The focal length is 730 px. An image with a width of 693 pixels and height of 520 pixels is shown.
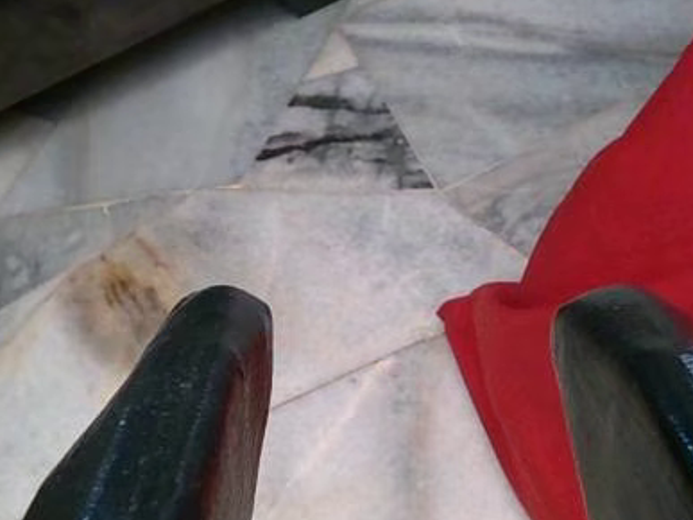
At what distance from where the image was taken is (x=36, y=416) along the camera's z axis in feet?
2.309

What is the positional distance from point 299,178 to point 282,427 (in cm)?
26.0

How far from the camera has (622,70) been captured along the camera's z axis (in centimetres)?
72.4

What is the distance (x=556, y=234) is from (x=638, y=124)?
0.092 m

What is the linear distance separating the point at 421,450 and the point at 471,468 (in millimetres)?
44

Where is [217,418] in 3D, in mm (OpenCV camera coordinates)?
(-12, 15, 68)

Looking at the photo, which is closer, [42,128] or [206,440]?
[206,440]

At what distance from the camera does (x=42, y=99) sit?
0.908m

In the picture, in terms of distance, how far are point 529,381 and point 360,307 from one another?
21.7 cm

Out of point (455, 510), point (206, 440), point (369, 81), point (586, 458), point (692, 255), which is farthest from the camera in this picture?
point (369, 81)

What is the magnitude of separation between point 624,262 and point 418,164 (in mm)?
351

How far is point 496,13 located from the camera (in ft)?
2.622

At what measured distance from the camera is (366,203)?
724 millimetres

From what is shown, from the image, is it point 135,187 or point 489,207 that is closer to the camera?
point 489,207

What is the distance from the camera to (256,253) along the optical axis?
72.7 centimetres

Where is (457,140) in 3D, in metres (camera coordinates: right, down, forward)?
(0.112, -0.120, 0.733)

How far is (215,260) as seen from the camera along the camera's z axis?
0.736 metres

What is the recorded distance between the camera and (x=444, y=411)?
0.613m

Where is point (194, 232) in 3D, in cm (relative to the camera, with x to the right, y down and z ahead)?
(-15.8, -2.9, 75.8)

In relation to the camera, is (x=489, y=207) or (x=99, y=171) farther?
(x=99, y=171)

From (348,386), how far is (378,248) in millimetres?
138

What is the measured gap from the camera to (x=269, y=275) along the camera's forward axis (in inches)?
28.06

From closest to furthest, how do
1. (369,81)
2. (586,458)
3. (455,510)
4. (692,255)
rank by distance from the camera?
(586,458) < (692,255) < (455,510) < (369,81)
